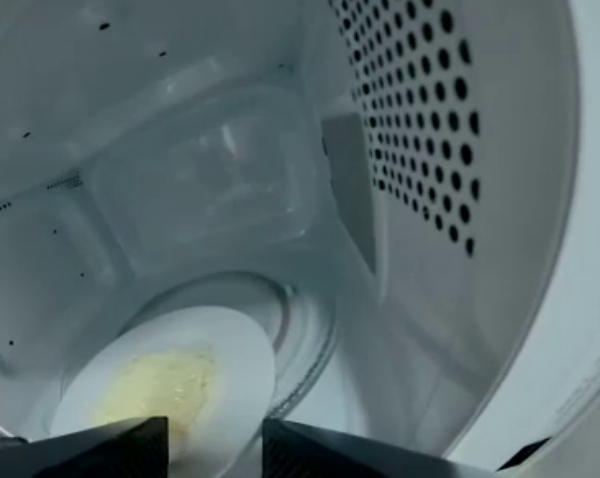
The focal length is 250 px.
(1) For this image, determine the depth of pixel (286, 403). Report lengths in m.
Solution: About 0.117 meters from the camera.
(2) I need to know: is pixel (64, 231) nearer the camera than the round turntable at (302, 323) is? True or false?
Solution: false
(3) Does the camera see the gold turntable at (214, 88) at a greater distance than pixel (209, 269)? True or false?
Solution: The camera can't see the gold turntable from here.
